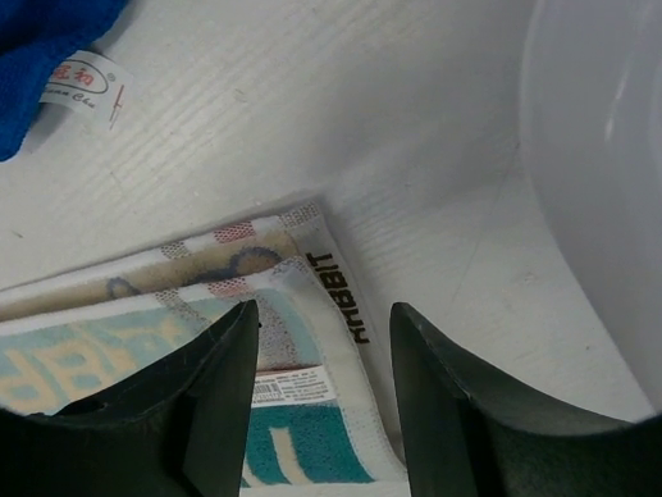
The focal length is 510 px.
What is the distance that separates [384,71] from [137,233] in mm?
116

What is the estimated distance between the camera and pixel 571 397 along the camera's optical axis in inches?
7.95

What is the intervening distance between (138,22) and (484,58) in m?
0.110

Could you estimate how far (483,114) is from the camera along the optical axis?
0.157 m

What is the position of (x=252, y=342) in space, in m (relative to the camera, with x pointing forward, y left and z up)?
(0.140, 0.022, -0.026)

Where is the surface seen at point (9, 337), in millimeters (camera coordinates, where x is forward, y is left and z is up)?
(245, 159, -44)

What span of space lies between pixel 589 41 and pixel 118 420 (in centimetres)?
15.1

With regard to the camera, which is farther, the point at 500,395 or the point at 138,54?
the point at 138,54

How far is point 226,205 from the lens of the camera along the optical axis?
18.9cm

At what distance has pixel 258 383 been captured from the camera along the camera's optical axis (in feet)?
0.678

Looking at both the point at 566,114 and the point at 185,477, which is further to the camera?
the point at 566,114

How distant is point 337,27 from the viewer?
0.153 m

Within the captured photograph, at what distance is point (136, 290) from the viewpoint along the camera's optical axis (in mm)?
217

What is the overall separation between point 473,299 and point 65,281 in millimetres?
174

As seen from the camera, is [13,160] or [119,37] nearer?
[119,37]

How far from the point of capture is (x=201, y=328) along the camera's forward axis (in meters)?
0.210

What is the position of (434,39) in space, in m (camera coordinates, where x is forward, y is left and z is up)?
(0.149, -0.031, 0.062)

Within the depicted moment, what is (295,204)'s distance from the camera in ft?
0.603

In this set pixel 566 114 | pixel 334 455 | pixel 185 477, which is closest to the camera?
pixel 185 477

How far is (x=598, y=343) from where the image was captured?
18.8 centimetres

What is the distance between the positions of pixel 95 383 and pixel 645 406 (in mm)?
248

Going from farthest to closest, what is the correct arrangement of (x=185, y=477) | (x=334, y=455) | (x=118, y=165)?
(x=334, y=455), (x=118, y=165), (x=185, y=477)

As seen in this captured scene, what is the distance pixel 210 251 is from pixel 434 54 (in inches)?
4.30
